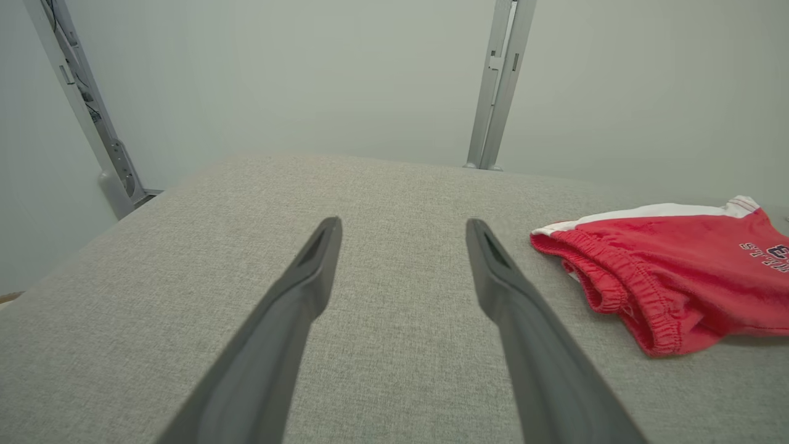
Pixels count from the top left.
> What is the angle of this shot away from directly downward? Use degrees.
52 deg
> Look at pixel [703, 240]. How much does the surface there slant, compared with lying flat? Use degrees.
4 deg
